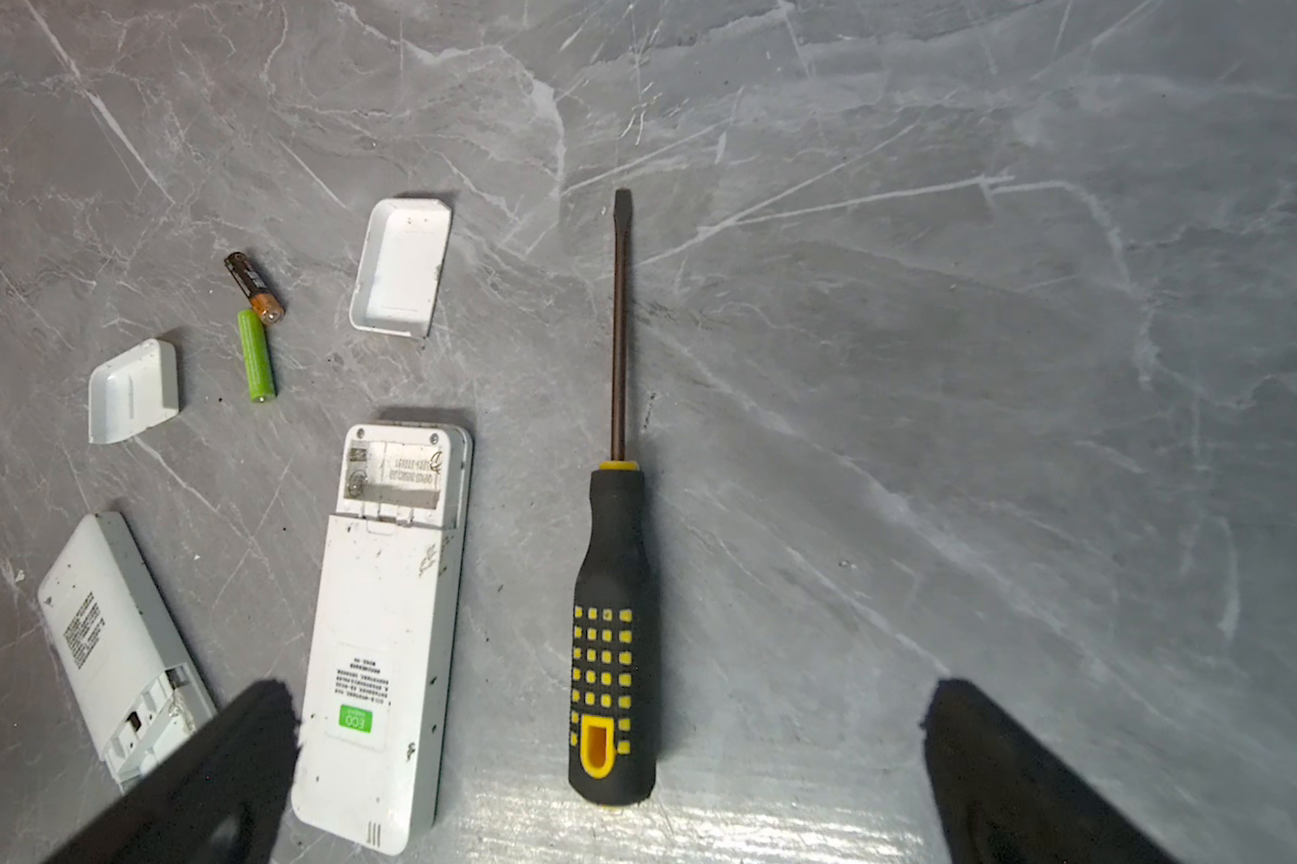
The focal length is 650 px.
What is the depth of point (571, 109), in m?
0.27
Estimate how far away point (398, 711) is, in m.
0.23
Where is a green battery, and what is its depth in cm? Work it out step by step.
Pixel: (246, 316)
Endpoints: (248, 308), (263, 402)
Apparent size = √((263 − 248)² + (402 − 308)²) = 95 px
Actual size ≈ 4.4 cm
Distance = focal length × actual size / apparent size = 650 × 4.4 / 95 = 30.1 cm
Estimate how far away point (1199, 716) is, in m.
0.16
